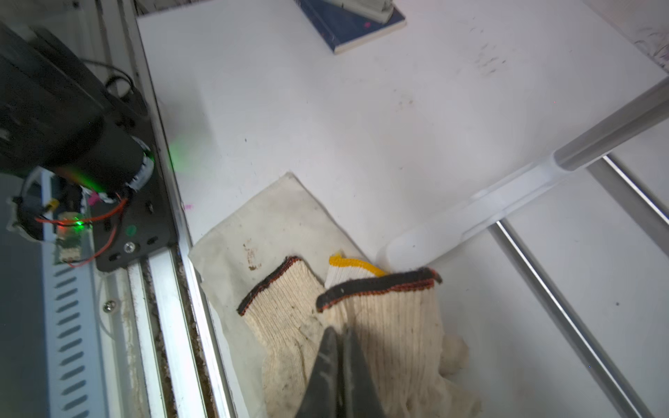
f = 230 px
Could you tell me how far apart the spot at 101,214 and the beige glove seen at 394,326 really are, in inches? 11.6
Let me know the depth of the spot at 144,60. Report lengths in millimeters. 322
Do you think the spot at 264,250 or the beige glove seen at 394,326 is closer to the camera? beige glove seen at 394,326
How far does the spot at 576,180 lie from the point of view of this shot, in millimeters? 291
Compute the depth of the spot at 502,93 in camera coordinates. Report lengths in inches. 13.1
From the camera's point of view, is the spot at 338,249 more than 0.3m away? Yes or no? No
